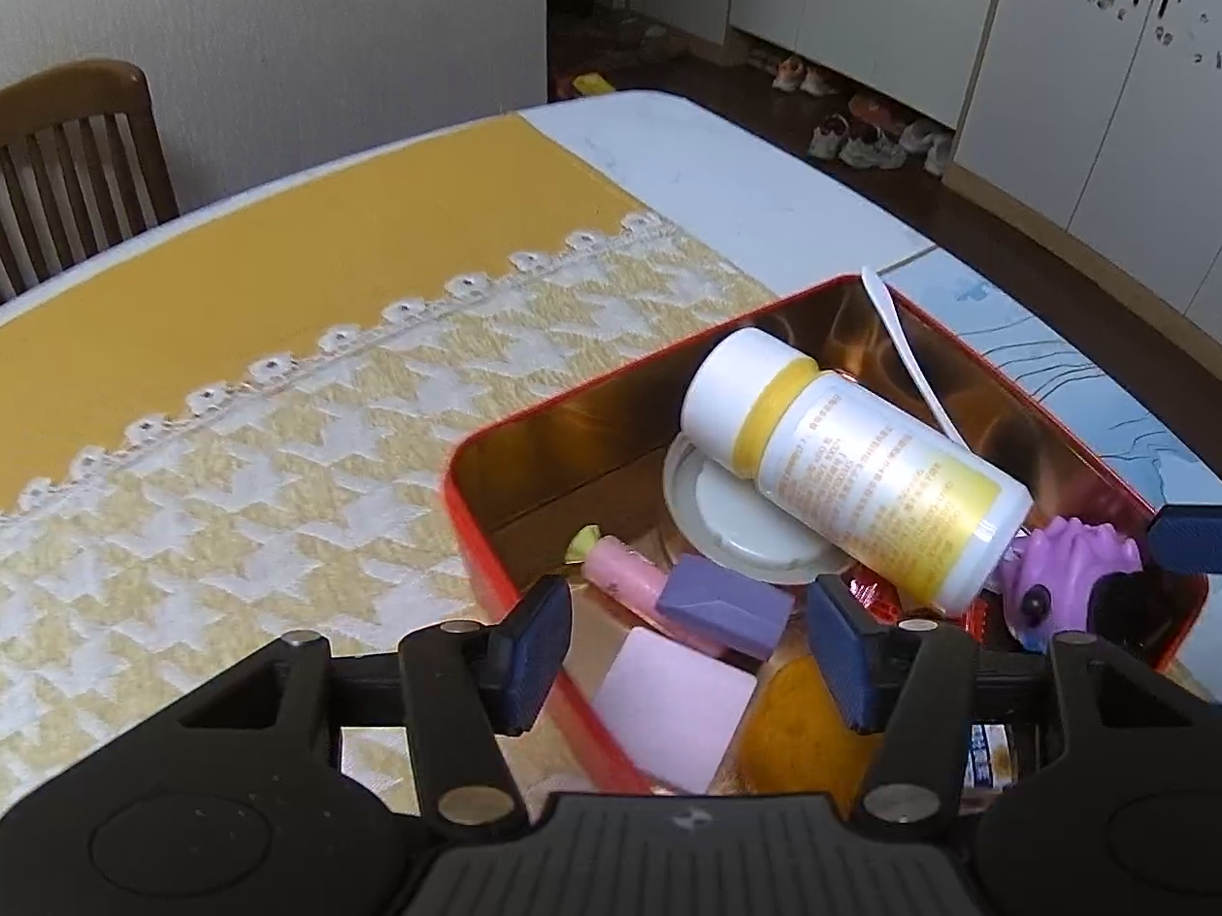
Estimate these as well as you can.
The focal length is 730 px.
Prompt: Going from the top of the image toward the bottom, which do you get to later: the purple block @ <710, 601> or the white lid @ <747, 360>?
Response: the purple block

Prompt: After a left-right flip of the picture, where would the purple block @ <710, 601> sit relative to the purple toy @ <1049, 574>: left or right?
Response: right

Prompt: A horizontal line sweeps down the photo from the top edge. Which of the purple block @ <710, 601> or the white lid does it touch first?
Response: the white lid

